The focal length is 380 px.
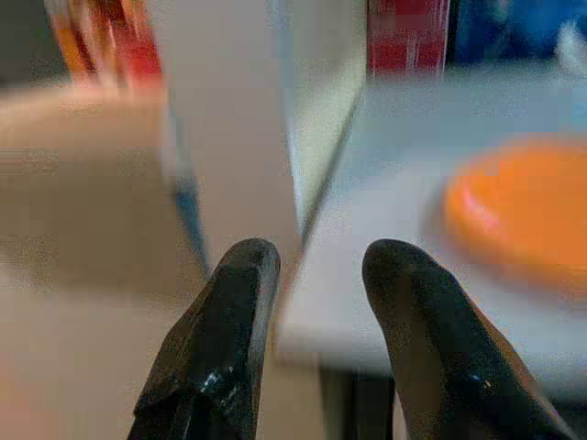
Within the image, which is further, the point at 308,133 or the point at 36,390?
the point at 36,390

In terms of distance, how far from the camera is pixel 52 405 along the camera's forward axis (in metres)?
0.840

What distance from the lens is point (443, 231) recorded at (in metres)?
0.304

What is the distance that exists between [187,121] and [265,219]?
105mm

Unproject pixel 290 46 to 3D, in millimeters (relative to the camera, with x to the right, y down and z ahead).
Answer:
(-3, -129, 277)

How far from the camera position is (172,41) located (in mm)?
267

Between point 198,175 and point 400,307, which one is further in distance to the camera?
point 198,175

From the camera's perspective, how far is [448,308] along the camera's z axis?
66 mm

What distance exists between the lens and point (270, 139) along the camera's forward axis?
11.46 inches

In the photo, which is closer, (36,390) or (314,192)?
(314,192)

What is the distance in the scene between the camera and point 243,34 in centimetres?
25.2

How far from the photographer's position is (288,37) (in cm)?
27.2

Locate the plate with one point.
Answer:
(524, 206)

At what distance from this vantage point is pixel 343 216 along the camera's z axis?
0.357 metres

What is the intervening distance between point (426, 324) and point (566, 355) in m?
0.203

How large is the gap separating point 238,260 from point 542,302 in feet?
0.771

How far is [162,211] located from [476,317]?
341 mm

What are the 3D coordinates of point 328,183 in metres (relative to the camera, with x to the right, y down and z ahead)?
(0.038, -0.040, 0.413)
